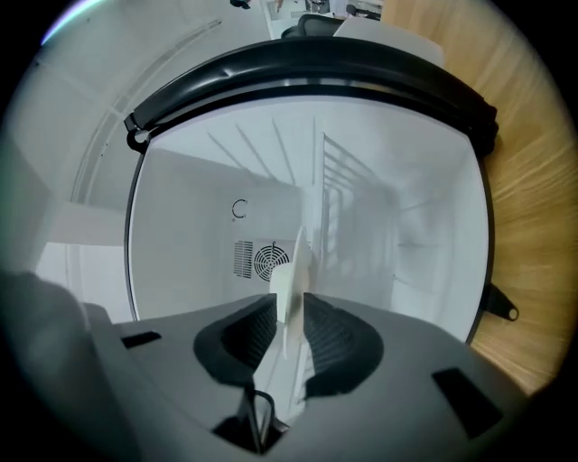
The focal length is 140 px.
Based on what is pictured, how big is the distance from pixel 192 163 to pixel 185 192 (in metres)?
0.051

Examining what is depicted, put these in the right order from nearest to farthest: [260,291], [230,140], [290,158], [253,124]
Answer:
1. [253,124]
2. [230,140]
3. [290,158]
4. [260,291]

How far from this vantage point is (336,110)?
0.092 metres

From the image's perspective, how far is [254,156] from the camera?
0.570 feet

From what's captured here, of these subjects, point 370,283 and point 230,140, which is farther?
point 370,283

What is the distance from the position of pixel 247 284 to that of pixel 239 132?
0.289 metres

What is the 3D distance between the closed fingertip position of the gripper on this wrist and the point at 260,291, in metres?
0.206

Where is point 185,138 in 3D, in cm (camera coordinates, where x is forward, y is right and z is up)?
(12.4, -12.7, 11.2)

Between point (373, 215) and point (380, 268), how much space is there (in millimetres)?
108

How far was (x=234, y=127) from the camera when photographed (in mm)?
118

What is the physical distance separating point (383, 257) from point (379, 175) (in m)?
0.158

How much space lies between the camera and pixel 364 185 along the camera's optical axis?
0.224m

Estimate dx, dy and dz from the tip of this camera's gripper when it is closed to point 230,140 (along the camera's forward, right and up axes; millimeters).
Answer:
(32, -63, 160)

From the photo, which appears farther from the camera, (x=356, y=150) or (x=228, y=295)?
(x=228, y=295)

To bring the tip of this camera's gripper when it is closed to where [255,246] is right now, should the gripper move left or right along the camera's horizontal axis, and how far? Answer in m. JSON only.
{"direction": "left", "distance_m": 0.068}

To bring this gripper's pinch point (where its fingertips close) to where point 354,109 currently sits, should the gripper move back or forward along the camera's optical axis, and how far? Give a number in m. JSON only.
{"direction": "back", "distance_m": 0.019}

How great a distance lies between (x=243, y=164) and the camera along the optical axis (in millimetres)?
195

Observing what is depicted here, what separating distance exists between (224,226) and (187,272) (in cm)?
13.2

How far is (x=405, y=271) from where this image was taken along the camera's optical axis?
191 mm

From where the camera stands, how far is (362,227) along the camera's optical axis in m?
0.252

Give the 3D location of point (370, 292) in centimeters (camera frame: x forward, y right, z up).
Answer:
(24.3, 16.9, -13.1)

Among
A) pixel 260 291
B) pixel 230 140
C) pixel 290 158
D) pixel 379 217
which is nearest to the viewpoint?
pixel 230 140

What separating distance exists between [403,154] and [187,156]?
0.293 metres

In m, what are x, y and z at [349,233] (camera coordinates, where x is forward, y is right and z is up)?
(0.258, 0.121, -0.007)

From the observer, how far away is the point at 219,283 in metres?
0.292

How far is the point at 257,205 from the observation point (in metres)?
0.294

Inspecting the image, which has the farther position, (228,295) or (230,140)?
(228,295)
